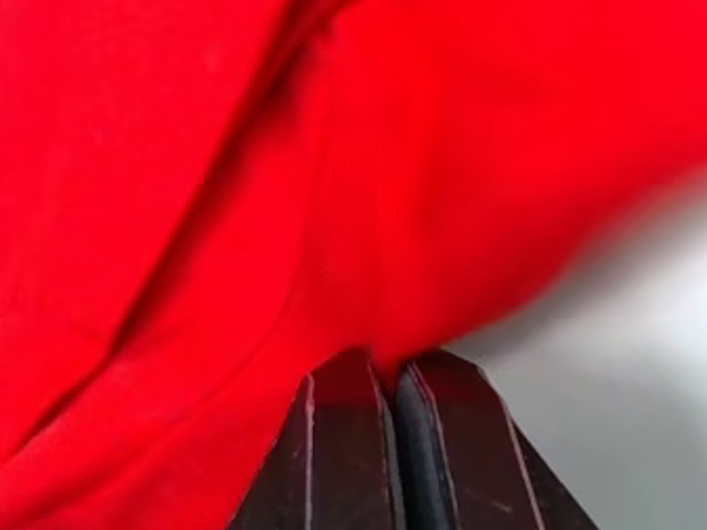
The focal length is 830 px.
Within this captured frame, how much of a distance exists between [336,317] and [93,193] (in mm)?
45

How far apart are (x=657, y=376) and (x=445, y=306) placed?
0.024 meters

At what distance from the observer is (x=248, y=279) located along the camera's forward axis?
0.112m

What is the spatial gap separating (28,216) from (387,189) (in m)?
0.059

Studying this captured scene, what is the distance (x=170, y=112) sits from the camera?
118 mm

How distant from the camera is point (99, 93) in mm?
124

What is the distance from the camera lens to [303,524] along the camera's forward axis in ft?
0.204

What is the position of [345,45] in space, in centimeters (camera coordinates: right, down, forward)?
(-0.1, -2.9, 11.1)

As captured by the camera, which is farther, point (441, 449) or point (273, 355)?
point (273, 355)

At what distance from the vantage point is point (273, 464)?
2.83 inches

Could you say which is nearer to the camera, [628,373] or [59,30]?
[628,373]

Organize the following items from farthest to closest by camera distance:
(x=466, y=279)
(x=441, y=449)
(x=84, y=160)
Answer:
(x=84, y=160), (x=466, y=279), (x=441, y=449)

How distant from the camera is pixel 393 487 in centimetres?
6.7

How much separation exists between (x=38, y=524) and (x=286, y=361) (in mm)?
44

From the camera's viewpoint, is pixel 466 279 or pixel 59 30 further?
pixel 59 30

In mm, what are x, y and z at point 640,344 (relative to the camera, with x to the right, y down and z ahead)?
(31, 9, 90)

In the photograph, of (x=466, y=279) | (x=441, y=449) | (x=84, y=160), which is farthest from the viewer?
(x=84, y=160)

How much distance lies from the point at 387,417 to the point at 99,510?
57 mm

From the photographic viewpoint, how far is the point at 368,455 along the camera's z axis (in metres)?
0.069

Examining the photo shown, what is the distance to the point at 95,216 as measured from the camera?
12.1 centimetres

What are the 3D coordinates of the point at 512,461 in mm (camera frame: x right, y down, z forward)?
(13, 17, 69)

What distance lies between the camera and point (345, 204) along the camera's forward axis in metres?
0.106

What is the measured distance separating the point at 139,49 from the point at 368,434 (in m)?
0.076
